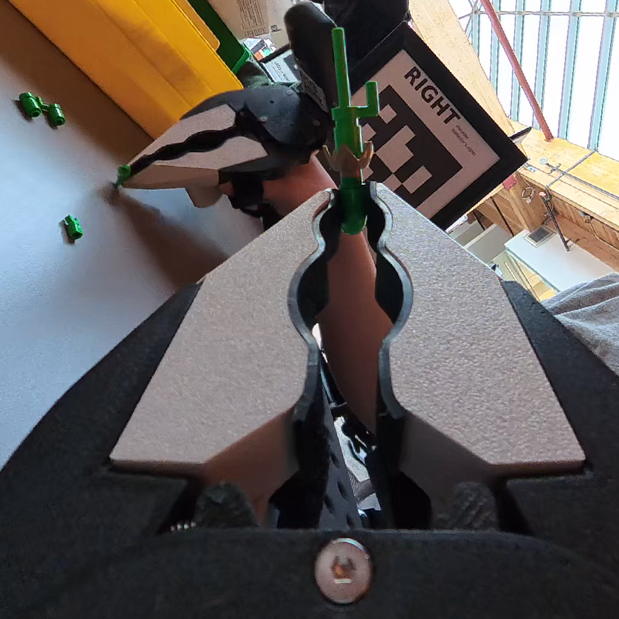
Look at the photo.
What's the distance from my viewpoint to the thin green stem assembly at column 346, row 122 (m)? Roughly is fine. 0.13
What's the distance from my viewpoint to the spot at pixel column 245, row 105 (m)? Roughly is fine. 0.37
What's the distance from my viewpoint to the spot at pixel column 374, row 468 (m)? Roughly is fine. 0.36
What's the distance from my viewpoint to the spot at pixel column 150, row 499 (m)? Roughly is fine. 0.07
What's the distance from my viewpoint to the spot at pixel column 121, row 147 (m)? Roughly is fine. 0.39
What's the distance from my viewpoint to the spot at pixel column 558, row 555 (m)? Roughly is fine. 0.05
